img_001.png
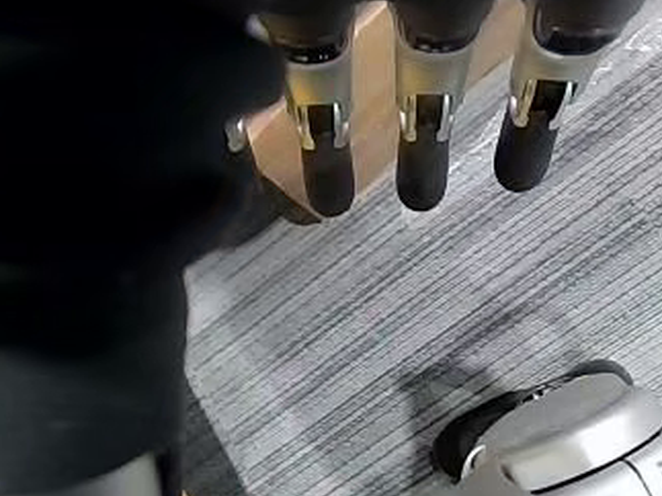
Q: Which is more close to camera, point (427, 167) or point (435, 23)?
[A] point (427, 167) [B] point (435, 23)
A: [B]
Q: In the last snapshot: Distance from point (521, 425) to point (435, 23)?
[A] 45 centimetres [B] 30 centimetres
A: [B]
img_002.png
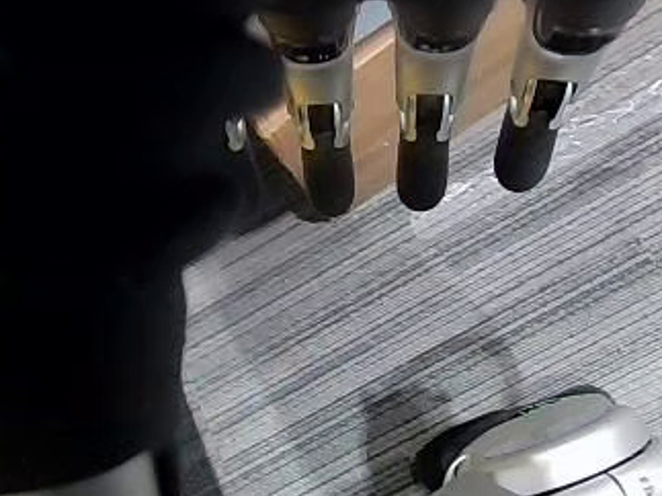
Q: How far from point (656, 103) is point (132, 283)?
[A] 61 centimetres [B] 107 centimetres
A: [A]
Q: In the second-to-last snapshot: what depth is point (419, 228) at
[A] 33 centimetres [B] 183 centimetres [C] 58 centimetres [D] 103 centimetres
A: [C]
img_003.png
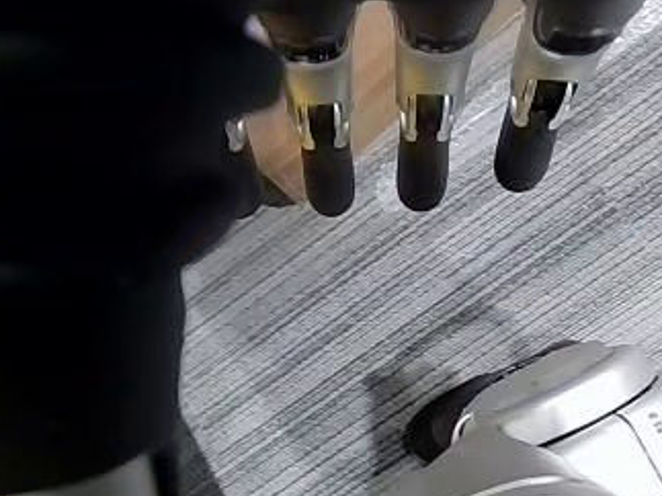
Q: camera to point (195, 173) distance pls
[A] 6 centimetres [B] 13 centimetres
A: [A]
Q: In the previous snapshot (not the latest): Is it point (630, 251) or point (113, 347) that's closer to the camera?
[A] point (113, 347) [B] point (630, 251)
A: [A]
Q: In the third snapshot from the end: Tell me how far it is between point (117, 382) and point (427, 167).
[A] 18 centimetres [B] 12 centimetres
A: [B]
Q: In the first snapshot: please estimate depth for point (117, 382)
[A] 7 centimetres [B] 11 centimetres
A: [A]
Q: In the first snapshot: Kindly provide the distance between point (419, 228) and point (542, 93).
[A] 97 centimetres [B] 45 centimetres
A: [B]
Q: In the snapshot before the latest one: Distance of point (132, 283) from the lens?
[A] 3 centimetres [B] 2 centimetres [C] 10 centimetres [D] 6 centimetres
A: [D]
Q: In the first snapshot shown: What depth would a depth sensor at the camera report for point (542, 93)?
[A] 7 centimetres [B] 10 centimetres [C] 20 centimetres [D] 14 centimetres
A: [D]
